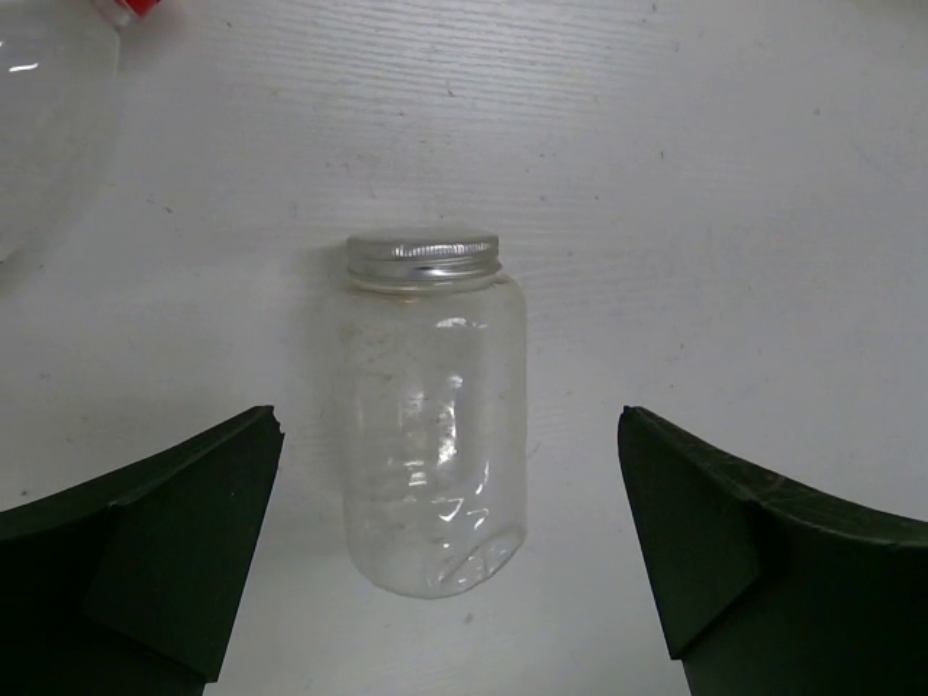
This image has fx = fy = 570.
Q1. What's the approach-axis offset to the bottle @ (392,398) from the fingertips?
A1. About 4.6 centimeters along the axis.

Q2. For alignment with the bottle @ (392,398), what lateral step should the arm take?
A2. That's 2.4 centimeters to the left.

